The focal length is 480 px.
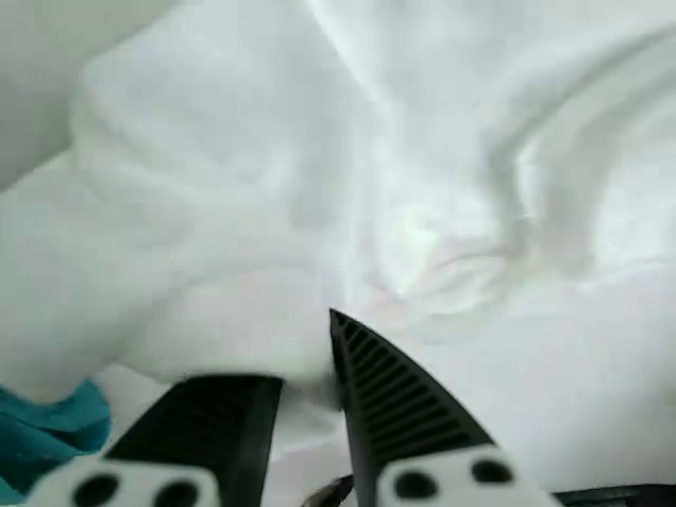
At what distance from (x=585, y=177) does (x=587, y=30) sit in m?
0.063

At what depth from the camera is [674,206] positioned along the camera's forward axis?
188 mm

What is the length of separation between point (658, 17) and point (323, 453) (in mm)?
227

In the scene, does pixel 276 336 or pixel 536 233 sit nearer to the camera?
pixel 276 336

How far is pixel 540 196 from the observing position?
18.4cm

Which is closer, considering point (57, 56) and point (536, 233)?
point (57, 56)

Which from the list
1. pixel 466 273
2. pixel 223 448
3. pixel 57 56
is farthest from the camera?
pixel 466 273

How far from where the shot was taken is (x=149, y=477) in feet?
0.265

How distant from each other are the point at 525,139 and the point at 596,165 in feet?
0.098

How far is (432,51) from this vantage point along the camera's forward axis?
14.6 cm

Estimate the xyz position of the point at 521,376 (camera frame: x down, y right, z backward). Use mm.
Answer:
(58, 85, -223)

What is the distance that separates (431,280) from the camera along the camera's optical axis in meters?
0.204

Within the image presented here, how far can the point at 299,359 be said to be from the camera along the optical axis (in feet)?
0.417

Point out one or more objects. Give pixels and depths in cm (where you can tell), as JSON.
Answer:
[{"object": "white shirt", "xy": [318, 158]}, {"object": "teal shirt", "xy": [42, 433], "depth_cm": 21.1}]

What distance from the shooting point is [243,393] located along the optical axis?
10.6 cm

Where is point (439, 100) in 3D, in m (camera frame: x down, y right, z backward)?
(-0.050, 0.034, -0.158)

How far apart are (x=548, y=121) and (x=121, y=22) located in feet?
0.449

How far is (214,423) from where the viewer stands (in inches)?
3.82
